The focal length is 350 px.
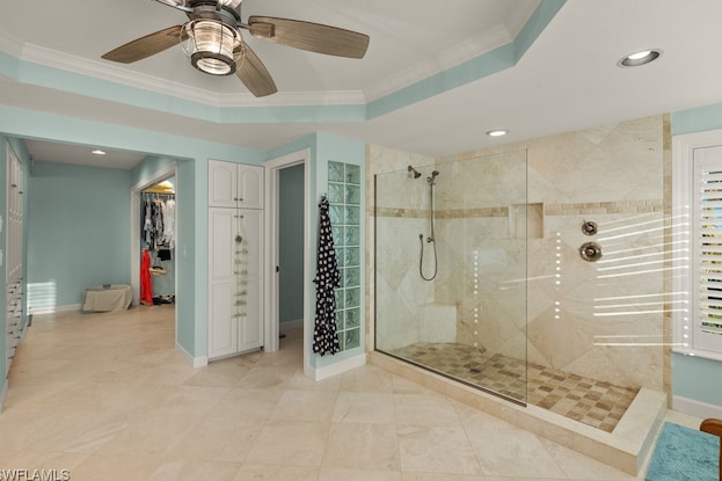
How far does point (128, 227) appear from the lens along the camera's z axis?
21.6 feet

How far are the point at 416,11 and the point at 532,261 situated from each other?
2.52m

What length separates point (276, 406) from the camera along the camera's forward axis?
8.95ft

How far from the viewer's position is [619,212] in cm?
290

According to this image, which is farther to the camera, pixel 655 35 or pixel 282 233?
pixel 282 233

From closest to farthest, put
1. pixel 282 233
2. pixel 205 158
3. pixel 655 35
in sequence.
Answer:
pixel 655 35 < pixel 205 158 < pixel 282 233

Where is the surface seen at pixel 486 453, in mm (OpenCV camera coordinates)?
(764, 1302, 2148)

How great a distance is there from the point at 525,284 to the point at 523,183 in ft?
2.76

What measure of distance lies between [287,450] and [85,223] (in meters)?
6.14

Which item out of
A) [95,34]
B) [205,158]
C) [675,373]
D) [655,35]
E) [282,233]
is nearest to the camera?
[655,35]

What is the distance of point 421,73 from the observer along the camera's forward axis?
7.93ft

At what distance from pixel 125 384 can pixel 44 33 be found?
2.69 meters

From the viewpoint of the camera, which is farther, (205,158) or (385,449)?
(205,158)

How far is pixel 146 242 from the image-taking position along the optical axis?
659 centimetres

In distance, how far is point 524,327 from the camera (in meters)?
3.20

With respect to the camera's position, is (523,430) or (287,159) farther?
(287,159)

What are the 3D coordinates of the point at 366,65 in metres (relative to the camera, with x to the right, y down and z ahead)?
(0.04, -1.18, 2.39)

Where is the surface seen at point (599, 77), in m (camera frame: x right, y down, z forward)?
(1.38, -0.95, 2.05)

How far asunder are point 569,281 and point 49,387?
15.3 feet

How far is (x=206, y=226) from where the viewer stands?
3.60m

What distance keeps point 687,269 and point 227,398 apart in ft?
12.0

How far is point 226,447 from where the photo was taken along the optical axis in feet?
7.21

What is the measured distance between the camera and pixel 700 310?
101 inches
